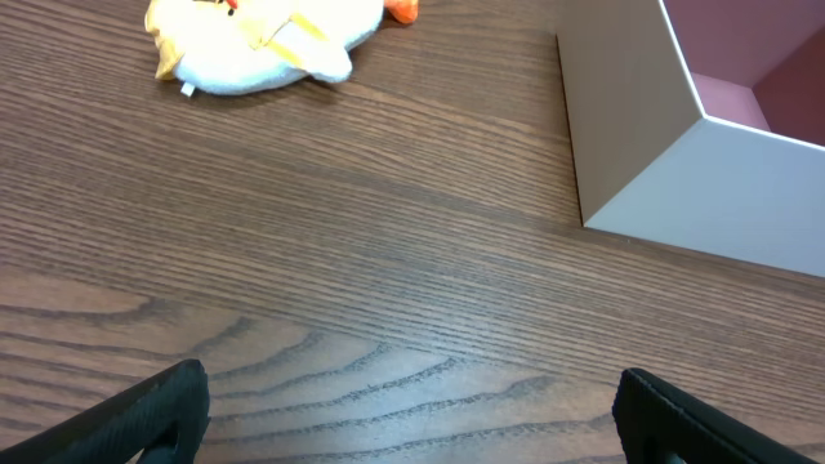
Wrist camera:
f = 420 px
If I'm looking through this camera, how far away is the duck at 239,45? Reply in plain English. The estimated depth of the duck at 239,45 from the camera is 0.21 metres.
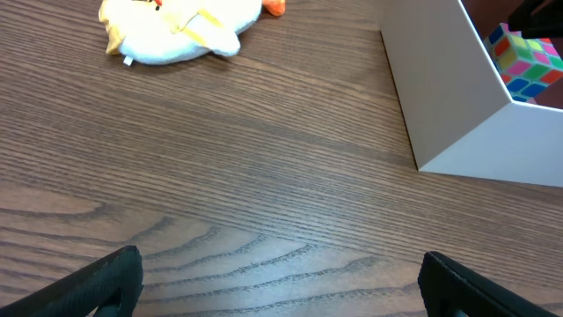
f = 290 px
If I'm looking through this camera, how far away is the colour cube at 529,62? Reply in plain English. The estimated depth of the colour cube at 529,62 from the camera is 0.28 metres.
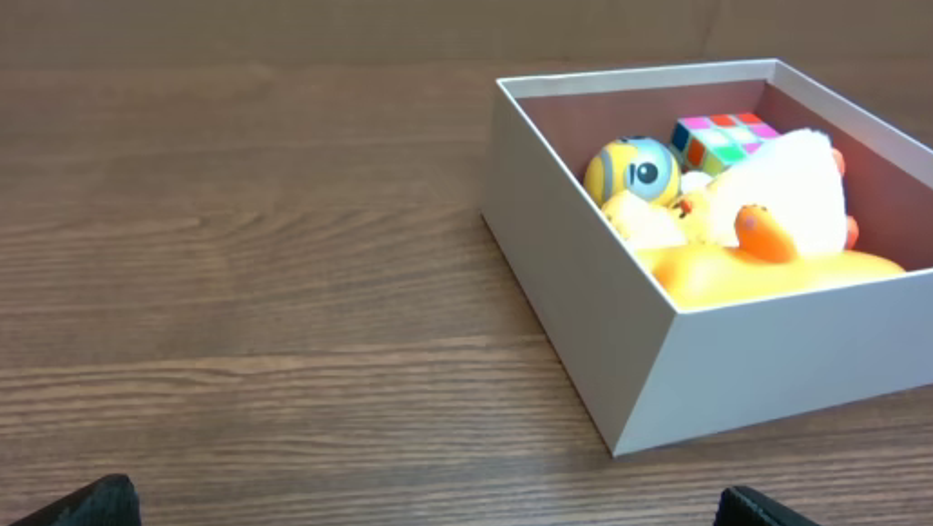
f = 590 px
If I'm looking through this camera, how far away is the yellow ball at 634,162? Reply in plain English. The estimated depth of the yellow ball at 634,162 from the camera is 0.34 metres.
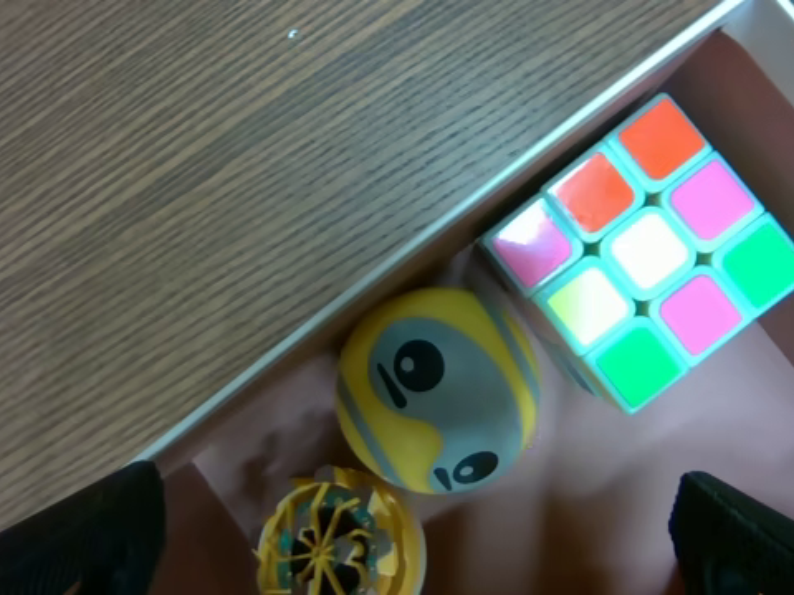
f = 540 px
If I'm looking through this camera, how far away is the colour cube at 645,253? Reply in plain English. The estimated depth of the colour cube at 645,253 from the camera is 0.13 metres.
